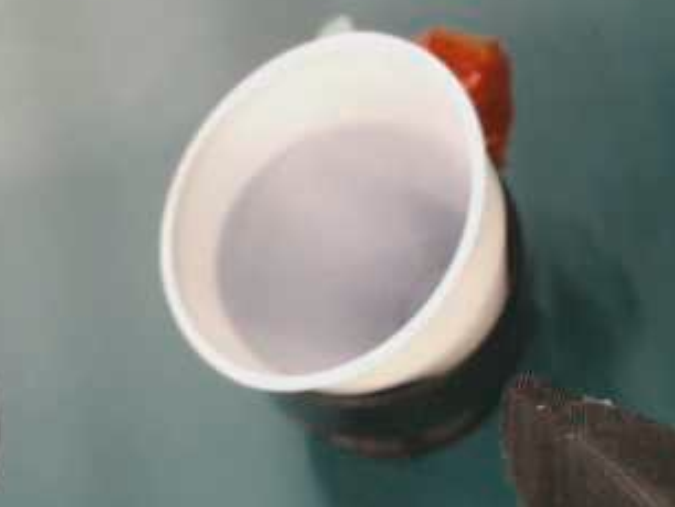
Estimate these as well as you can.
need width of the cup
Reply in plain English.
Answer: The true width of the cup is 81 millimeters.
